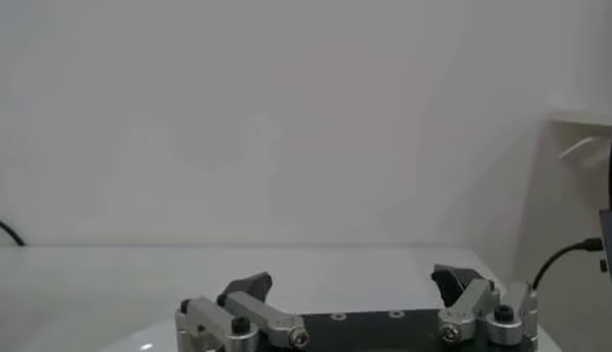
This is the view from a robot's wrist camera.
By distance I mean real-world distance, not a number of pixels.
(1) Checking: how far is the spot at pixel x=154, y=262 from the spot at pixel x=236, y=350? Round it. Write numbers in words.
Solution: twenty inches
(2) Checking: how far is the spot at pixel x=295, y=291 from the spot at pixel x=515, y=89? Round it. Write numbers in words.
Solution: seventeen inches
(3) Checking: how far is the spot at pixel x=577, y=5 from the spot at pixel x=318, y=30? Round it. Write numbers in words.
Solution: fourteen inches
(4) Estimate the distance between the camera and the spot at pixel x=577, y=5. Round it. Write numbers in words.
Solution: twenty-one inches
